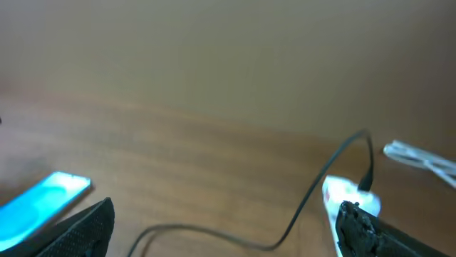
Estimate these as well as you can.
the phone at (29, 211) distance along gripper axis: 14.7 centimetres
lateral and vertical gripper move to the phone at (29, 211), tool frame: left 25.0 centimetres, down 14.6 centimetres
